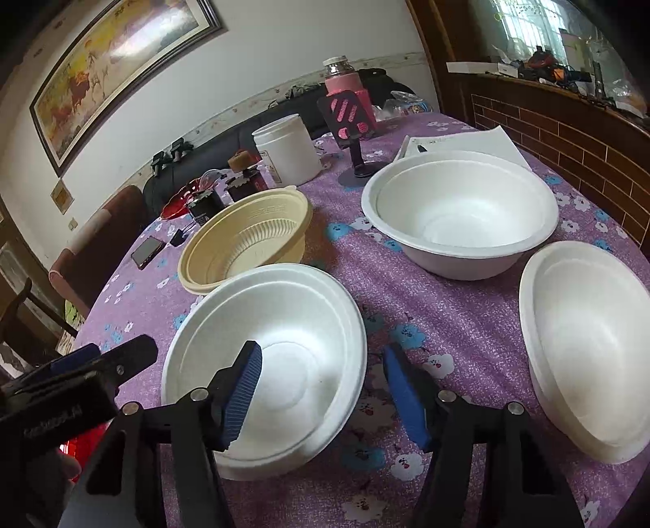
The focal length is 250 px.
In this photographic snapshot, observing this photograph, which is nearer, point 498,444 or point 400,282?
point 498,444

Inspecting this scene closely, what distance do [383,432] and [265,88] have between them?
1.732 metres

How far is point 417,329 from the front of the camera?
150 mm

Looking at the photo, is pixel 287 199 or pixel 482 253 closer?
pixel 482 253

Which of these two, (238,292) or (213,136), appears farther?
(213,136)

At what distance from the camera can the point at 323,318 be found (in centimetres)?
14.9

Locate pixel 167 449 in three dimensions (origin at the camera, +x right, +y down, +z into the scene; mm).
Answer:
(-122, 134, 136)

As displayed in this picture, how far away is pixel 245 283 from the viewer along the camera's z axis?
0.168m

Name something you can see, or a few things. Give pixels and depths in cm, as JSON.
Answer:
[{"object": "deep white bowl", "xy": [459, 211], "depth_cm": 20.1}, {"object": "ribbed beige bowl", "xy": [248, 240], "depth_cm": 29.0}, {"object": "shallow white foam bowl", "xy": [284, 325], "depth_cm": 17.1}]

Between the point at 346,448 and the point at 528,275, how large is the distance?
13.1 centimetres

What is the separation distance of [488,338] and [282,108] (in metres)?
1.501

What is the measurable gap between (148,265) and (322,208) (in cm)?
37.1

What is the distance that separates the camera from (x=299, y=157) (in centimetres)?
34.8

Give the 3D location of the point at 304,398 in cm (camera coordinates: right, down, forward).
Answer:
(-1.1, 7.4, 14.4)

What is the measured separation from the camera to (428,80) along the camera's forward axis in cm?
115.3

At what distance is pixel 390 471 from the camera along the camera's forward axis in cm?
9.7

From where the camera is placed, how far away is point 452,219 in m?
0.202

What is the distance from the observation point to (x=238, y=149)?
122.8cm
